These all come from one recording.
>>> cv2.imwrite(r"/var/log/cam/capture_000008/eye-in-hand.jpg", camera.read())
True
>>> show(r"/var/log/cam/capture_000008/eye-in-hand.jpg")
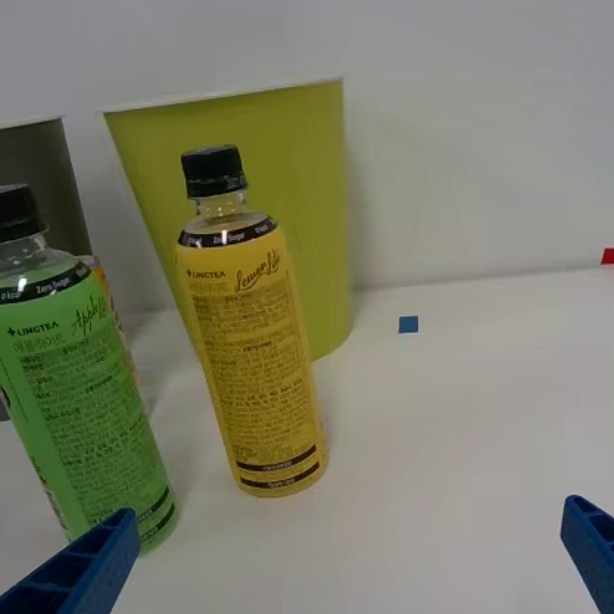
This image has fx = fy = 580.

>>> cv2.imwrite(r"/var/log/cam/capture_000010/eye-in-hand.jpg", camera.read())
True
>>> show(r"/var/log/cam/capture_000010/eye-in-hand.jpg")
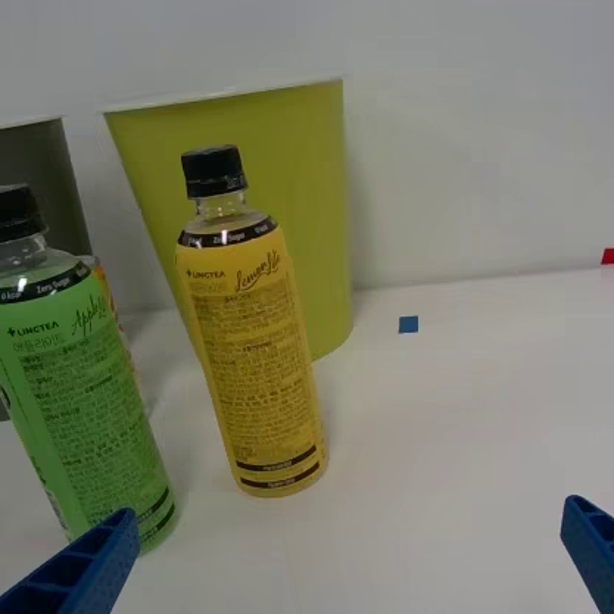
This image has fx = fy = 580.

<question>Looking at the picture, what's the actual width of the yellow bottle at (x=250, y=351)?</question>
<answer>6.0 cm</answer>
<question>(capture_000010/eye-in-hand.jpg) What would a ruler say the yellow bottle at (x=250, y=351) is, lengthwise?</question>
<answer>20.7 cm</answer>
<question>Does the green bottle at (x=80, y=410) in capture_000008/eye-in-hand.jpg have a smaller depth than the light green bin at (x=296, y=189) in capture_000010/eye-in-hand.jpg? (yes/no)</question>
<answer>Yes</answer>
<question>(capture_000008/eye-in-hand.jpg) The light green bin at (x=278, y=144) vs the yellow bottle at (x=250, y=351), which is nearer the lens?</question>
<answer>The yellow bottle</answer>
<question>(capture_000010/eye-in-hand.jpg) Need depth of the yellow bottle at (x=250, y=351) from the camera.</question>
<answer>31.4 cm</answer>
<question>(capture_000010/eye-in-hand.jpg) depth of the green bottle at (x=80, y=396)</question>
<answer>28.1 cm</answer>
